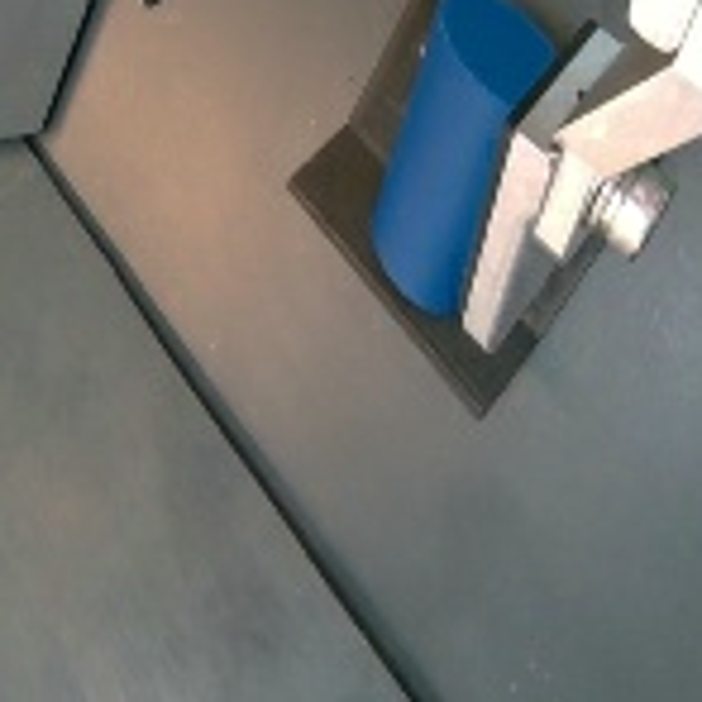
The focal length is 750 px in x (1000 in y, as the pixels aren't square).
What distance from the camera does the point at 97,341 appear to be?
1.405 ft

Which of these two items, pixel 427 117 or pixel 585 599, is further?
pixel 585 599

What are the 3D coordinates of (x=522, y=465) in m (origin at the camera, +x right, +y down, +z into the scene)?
(0.078, 0.039, 0.357)

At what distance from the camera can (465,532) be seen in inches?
14.73

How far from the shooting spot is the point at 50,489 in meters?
0.401

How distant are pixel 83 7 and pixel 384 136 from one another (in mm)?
204

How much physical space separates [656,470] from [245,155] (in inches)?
9.03

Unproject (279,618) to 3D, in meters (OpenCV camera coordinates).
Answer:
(-0.038, 0.102, 0.393)

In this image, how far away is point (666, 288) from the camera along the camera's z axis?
1.047 feet

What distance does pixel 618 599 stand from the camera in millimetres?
347

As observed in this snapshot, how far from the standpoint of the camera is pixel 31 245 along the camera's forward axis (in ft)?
1.453

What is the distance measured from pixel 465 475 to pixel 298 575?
0.098 meters

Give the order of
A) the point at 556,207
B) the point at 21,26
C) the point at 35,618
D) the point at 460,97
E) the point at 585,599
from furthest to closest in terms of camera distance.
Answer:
1. the point at 21,26
2. the point at 35,618
3. the point at 585,599
4. the point at 460,97
5. the point at 556,207

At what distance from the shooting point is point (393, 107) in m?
0.350

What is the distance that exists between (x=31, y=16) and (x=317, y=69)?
0.612ft

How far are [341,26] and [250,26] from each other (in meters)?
0.054

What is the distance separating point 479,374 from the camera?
32.7 cm

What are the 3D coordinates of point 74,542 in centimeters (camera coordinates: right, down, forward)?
(-14.8, 7.7, 39.5)

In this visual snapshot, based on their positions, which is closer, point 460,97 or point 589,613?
point 460,97

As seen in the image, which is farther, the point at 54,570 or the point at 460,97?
the point at 54,570

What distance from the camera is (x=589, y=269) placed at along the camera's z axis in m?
0.330

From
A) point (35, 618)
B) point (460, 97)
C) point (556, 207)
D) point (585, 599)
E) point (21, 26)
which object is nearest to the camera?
point (556, 207)

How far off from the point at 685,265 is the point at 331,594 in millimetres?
208
